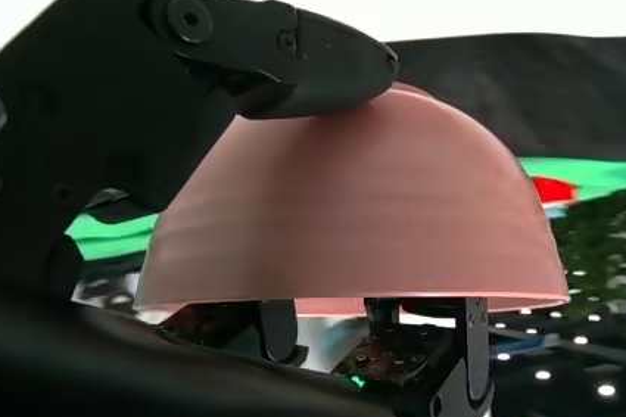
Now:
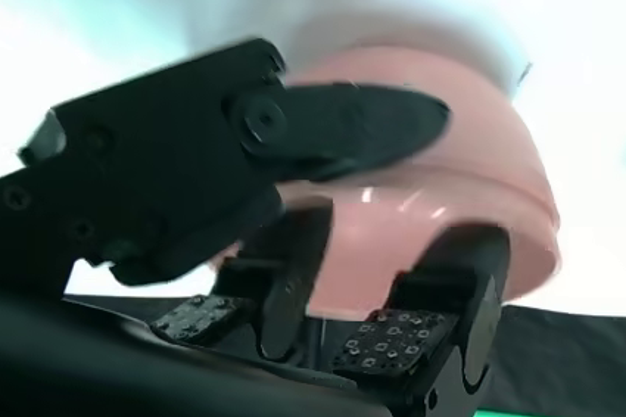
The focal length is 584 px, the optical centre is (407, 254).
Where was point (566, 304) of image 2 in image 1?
[592, 26]
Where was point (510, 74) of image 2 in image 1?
out of view
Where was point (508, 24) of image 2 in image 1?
out of view
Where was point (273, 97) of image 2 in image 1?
on the gripper
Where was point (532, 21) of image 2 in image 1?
out of view
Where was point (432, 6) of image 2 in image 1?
out of view
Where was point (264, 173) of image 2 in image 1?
on the gripper
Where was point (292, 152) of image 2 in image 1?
on the gripper
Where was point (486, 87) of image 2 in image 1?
out of view
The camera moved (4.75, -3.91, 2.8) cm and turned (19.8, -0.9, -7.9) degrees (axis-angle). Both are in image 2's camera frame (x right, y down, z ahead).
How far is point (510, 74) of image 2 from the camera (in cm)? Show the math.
Match in image 1: out of view, so can't triangulate
Depth ≈ 21.8 cm
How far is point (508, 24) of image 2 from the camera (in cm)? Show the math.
Match in image 1: out of view, so can't triangulate
Depth ≈ 19.2 cm
